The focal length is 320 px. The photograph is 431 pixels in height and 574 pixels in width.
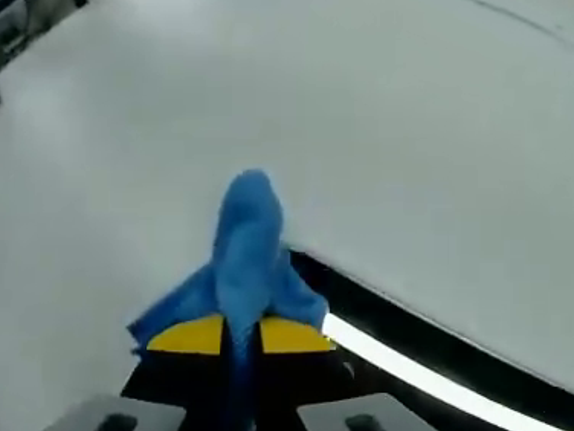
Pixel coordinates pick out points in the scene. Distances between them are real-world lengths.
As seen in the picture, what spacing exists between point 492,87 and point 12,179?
1.339 feet

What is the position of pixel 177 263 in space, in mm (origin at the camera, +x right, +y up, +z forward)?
(-55, -26, 160)

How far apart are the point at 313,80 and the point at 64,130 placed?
0.700 feet

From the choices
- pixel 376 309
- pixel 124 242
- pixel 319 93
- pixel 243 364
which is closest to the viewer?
pixel 243 364

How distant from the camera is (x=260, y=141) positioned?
0.640ft

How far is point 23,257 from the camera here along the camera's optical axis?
16.4 centimetres

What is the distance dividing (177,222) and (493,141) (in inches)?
8.19

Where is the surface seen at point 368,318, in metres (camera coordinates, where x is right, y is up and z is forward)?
(0.037, -0.046, 0.136)

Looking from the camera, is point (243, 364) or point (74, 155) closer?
point (243, 364)

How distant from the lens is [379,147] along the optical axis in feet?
0.610

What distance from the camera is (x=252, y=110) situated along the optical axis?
0.686 feet

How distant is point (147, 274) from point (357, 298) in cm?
10.6

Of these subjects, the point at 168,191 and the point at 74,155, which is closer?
the point at 168,191

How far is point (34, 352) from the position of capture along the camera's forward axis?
0.133 metres

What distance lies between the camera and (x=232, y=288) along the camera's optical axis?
0.109m

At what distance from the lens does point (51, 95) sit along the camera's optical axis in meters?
0.257

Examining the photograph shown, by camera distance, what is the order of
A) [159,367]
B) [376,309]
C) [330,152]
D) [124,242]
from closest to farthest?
[159,367] < [376,309] < [124,242] < [330,152]

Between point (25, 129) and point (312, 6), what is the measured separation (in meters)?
0.323

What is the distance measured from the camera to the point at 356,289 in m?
0.143

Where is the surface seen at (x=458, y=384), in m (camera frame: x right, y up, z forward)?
(0.080, -0.077, 0.116)

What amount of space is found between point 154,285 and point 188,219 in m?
0.041

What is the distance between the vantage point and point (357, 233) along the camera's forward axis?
16.2 centimetres

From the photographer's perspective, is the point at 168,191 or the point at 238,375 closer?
the point at 238,375
